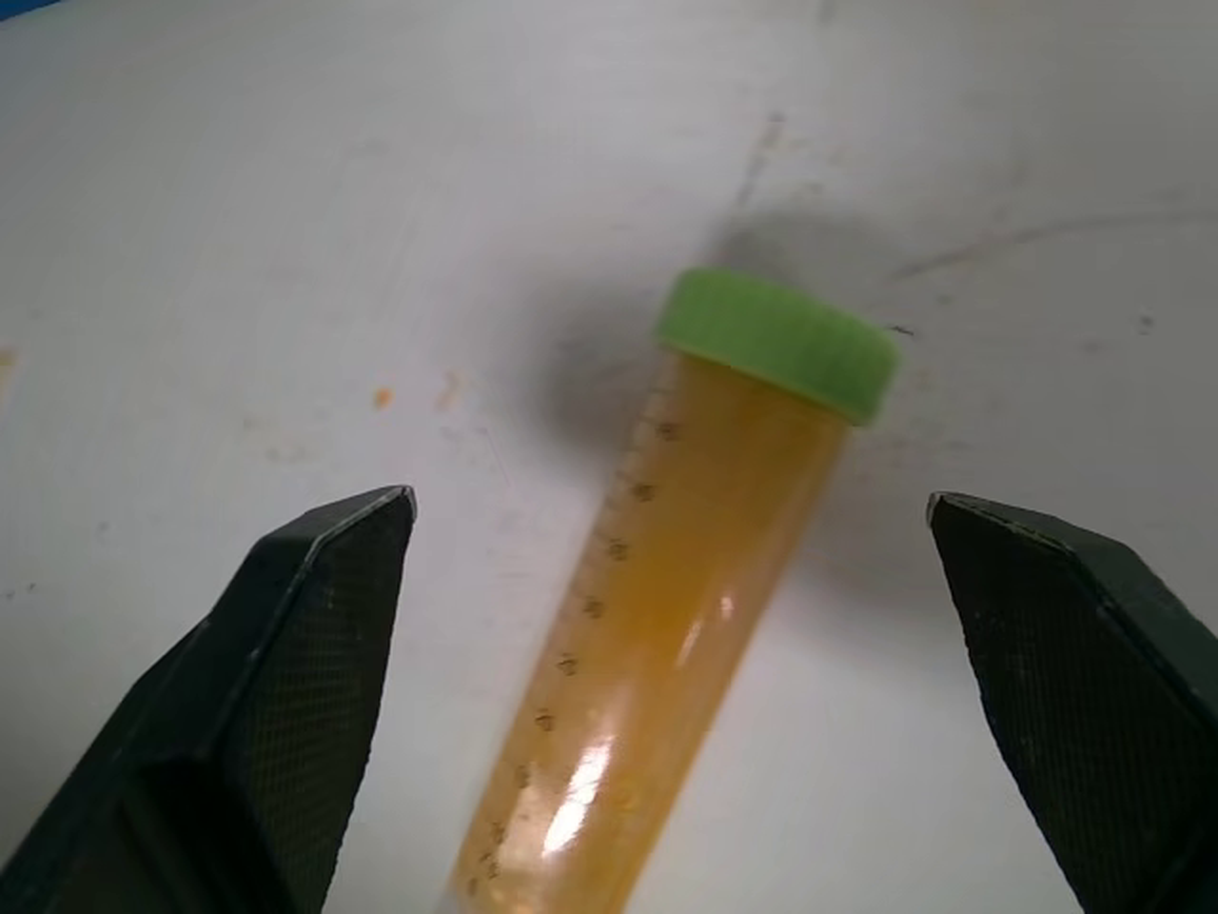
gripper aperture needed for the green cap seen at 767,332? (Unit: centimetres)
1.2 centimetres

